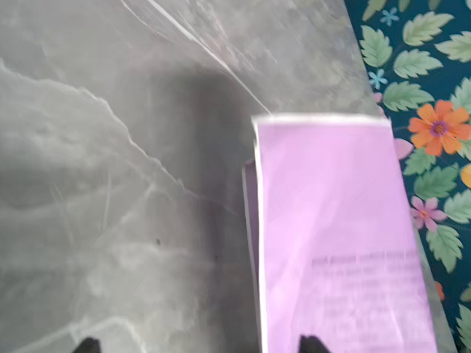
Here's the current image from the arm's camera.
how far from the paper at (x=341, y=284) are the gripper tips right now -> 10.9 centimeters.
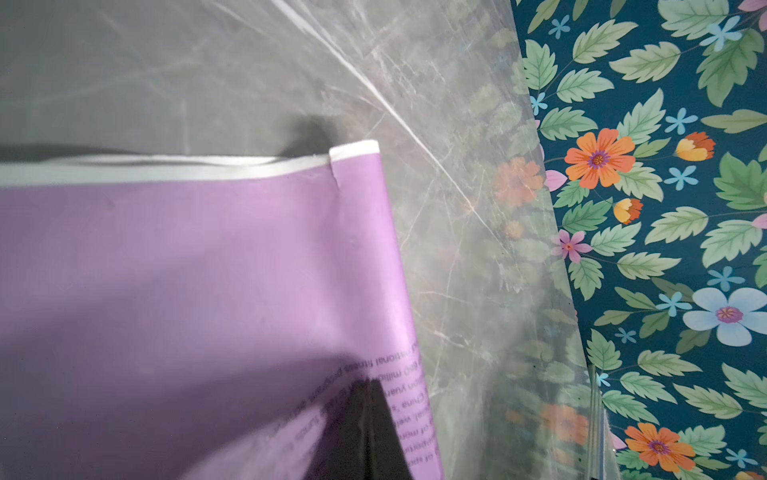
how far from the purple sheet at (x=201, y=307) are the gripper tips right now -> 6.2 centimeters.
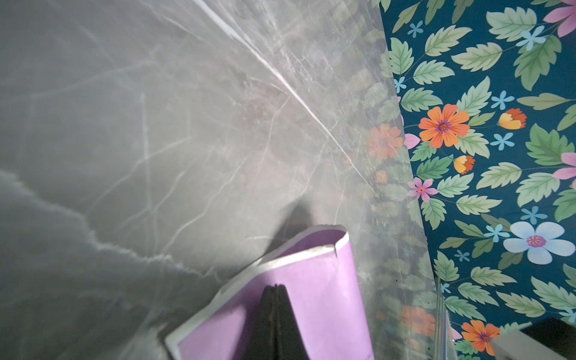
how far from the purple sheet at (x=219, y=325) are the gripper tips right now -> 3.2 centimeters.
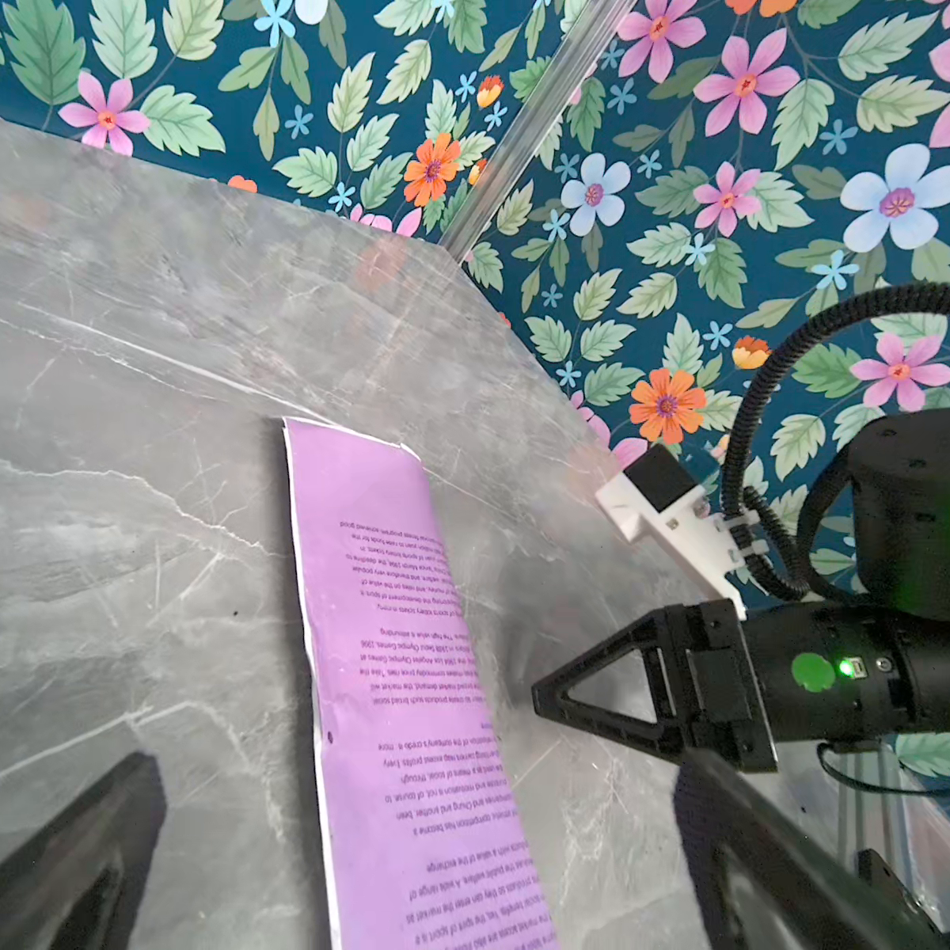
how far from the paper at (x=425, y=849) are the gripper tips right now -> 16.4 centimeters.
